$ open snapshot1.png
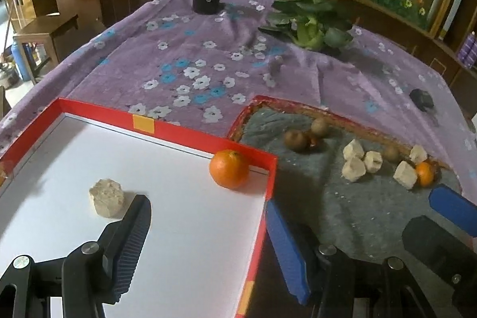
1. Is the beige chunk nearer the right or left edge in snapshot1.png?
left
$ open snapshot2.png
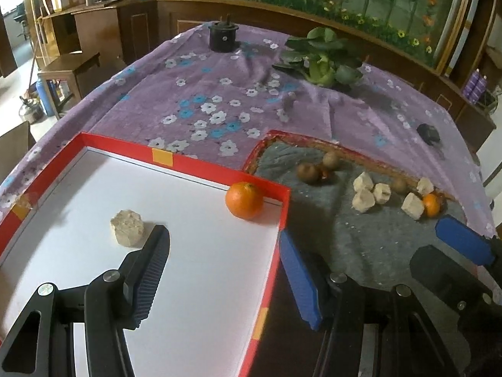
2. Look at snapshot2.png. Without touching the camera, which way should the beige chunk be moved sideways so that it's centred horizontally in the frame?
right
